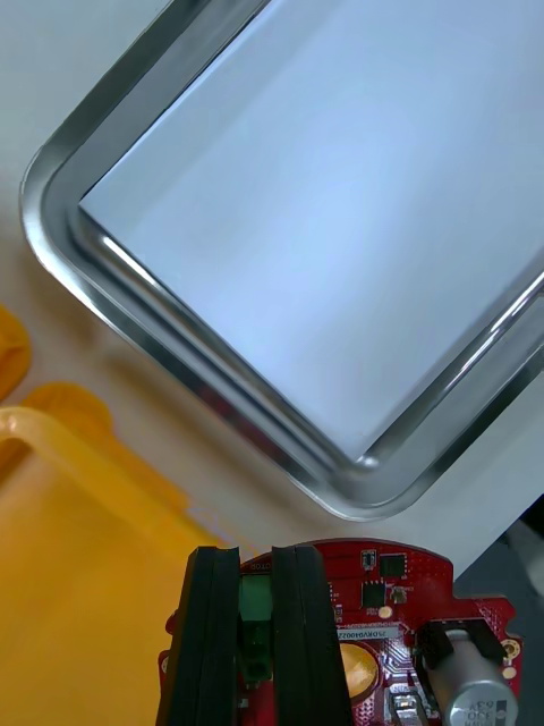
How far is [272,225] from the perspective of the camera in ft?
0.79

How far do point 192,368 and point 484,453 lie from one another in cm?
19.7

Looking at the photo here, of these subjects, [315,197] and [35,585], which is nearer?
[315,197]

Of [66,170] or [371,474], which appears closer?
[66,170]

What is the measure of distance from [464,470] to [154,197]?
0.814ft

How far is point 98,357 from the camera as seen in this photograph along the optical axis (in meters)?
0.24

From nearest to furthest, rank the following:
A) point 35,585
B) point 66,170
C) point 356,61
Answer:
point 66,170, point 356,61, point 35,585

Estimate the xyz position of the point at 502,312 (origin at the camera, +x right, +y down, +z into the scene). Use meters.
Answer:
(0.145, -0.024, 0.265)

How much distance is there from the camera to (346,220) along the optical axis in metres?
0.24

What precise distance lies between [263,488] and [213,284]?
0.12m

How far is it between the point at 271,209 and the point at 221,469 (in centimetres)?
15.0

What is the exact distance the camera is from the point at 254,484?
26.7 cm

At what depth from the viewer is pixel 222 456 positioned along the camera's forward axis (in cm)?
26.2

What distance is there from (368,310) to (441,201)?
73 mm

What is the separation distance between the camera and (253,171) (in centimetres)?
23.3

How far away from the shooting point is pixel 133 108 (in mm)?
203

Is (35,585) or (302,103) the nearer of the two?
(302,103)

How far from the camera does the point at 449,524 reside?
29.1cm

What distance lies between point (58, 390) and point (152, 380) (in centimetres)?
5.0

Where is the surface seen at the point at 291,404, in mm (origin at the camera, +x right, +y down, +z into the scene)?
(18, 30, 258)

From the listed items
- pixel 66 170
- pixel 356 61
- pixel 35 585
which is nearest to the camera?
pixel 66 170

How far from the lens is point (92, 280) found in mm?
207

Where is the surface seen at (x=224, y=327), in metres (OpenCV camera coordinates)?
(-0.020, -0.014, 0.246)
